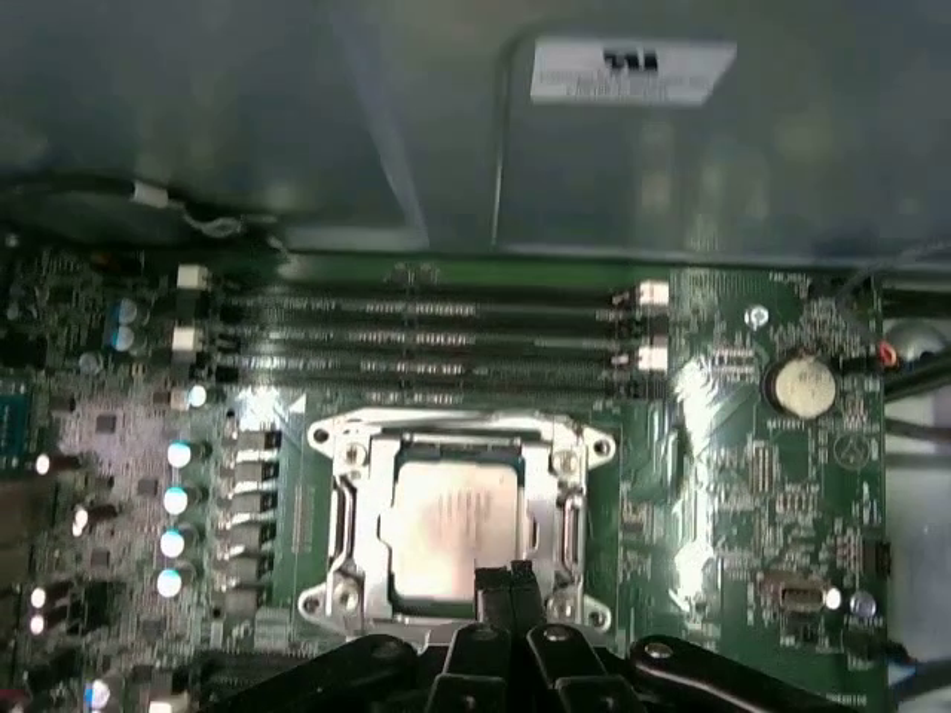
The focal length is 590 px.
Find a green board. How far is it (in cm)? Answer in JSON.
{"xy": [728, 447], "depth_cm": 19.7}
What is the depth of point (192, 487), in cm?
19.6
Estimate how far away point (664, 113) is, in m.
0.107
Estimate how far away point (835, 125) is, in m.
0.109
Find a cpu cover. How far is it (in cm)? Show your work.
Position in the image: (553, 434)
Edge pixels: (330, 521), (584, 531)
Size in the image = √((584 - 330)² + (531 - 521)²) = 254 px
Real size ≈ 8.2 cm
Distance = focal length × real size / size in the image = 590 × 8.2 / 254 = 19.0 cm
